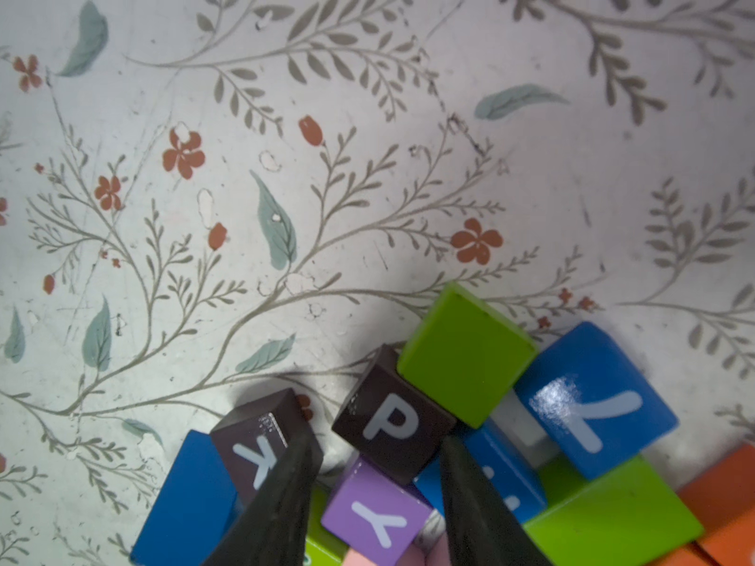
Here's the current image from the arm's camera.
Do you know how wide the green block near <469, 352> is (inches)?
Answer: ~1.2 in.
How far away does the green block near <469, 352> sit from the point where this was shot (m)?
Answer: ~0.092 m.
